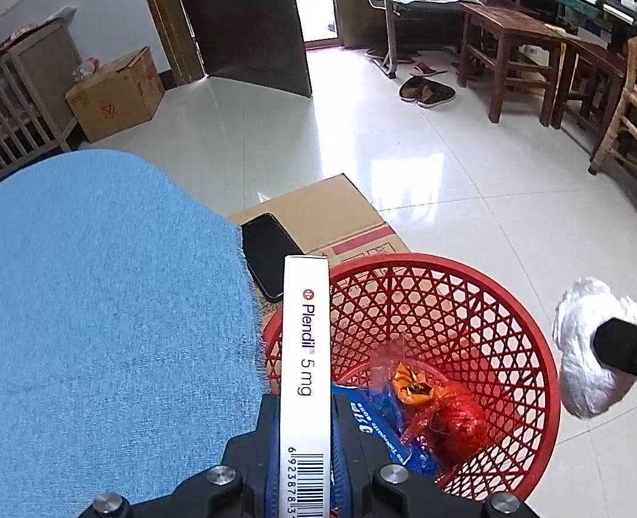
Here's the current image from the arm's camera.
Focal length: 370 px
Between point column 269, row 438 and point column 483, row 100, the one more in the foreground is point column 269, row 438.
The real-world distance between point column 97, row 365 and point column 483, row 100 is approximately 1.892 meters.
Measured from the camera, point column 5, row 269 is 0.315 meters away.
